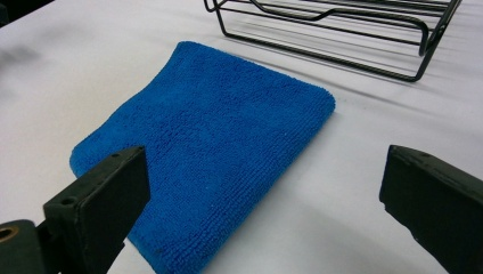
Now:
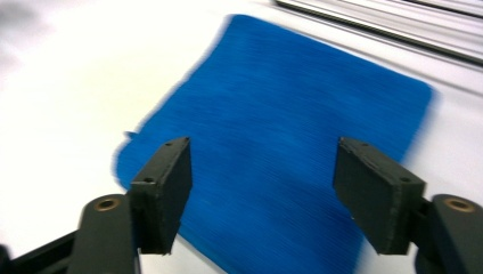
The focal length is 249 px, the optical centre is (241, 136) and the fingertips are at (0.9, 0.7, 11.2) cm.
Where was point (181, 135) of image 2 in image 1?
[123, 134]
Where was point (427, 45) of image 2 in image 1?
[341, 60]
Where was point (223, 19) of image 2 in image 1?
[176, 46]
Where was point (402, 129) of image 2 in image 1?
[301, 129]
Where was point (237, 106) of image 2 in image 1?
[171, 112]
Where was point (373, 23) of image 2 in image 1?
[299, 45]
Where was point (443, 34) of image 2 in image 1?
[357, 51]
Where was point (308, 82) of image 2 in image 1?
[231, 93]
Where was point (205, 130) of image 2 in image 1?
[141, 129]
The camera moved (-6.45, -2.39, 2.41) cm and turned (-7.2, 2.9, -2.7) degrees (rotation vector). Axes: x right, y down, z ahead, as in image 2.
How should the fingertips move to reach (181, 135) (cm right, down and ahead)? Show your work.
In image 1: (123, 134)
Lens distortion: small
Without the rotation = (123, 134) rotated by (7.2, -2.9, 2.7) degrees = (107, 96)
Parallax in x = 107 - 181 = -74 px
Pixels from centre = 107 - 241 = -134 px
Depth = (focal length * move right - pixels from centre * move ahead) / parallax = (249 * (-6.45) - (-134) * 2.41) / (-74) = (-1606.05 - (-322.94)) / (-74) = -1283.11 / (-74) = 17.3 cm
Right of the camera = (x - centre x) * depth / focal length = (181 - 241) * 17.3 / 249 = -4.2 cm
Down from the camera = (y - centre y) * depth / focal length = (135 - 136) * 17.3 / 249 = -0.1 cm
Offset = (right, down, depth) - fingertips = (-4.2, -0.1, 17.3) - (0.9, 0.7, 11.2) = (-5.1, -0.8, 6.1) cm
Between the fingers? no
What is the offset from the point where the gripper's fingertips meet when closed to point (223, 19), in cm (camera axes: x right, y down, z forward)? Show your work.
In image 1: (176, 46)
Lens distortion: small
Without the rotation = (176, 46) rotated by (7.2, -2.9, 2.7) degrees = (164, 3)
Parallax in x = 164 - 223 = -59 px
Pixels from centre = 164 - 241 = -77 px
Depth = (focal length * move right - pixels from centre * move ahead) / parallax = (249 * (-6.45) - (-77) * 2.41) / (-59) = (-1606.05 - (-185.57)) / (-59) = -1420.48 / (-59) = 24.1 cm
Right of the camera = (x - centre x) * depth / focal length = (223 - 241) * 24.1 / 249 = -1.7 cm
Down from the camera = (y - centre y) * depth / focal length = (19 - 136) * 24.1 / 249 = -11.3 cm
Offset = (right, down, depth) - fingertips = (-1.7, -11.3, 24.1) - (0.9, 0.7, 11.2) = (-2.6, -12.0, 12.9) cm
Between the fingers? no
